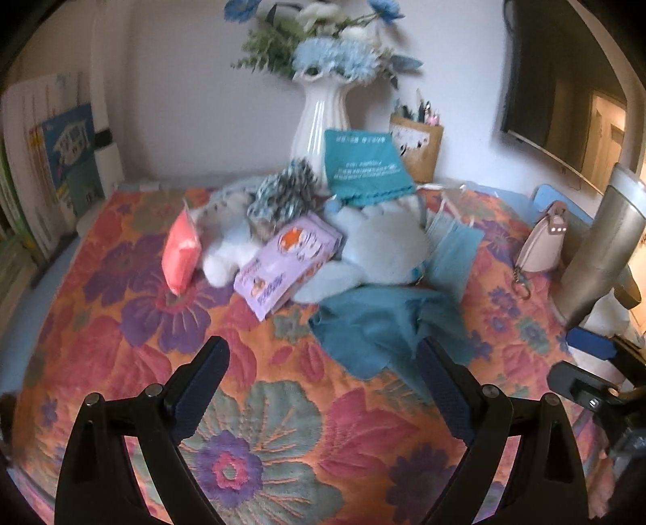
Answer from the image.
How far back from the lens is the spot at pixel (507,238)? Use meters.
0.306 m
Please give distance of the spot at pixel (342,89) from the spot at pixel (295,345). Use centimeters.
29.2 cm
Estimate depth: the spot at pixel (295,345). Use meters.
0.168 m
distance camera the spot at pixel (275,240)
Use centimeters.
19.2 cm
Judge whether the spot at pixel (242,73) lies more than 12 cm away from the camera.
Yes
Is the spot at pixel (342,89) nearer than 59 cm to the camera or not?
Yes
